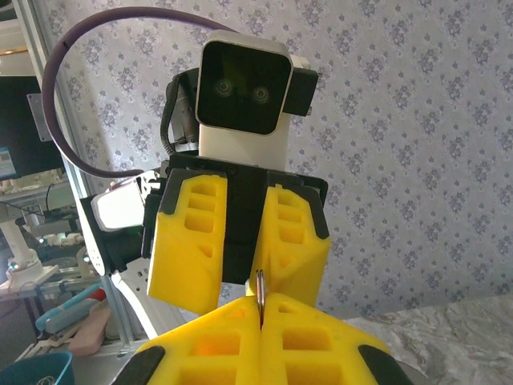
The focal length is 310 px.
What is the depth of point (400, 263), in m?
0.772
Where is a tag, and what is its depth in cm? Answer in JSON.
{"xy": [8, 170], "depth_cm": 71.7}
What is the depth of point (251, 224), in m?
0.174
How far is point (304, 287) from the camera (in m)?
0.114
